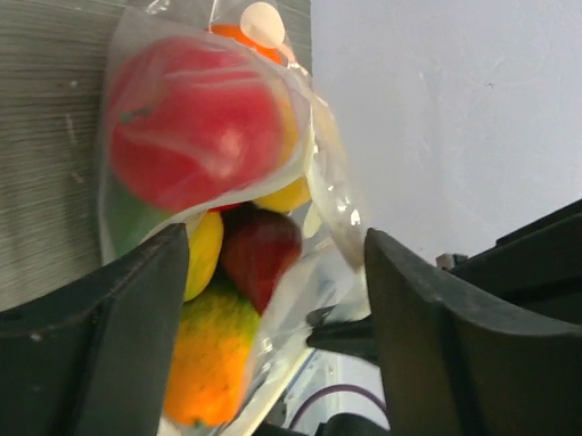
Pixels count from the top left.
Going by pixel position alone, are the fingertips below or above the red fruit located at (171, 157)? The fingertips appear below the red fruit located at (171, 157) in the picture.
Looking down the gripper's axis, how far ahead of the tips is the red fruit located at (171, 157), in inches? I'd say 1.6 inches.
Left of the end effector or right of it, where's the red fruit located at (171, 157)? Left, judging by the image.
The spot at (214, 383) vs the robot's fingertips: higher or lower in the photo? In the photo, the spot at (214, 383) appears lower than the robot's fingertips.
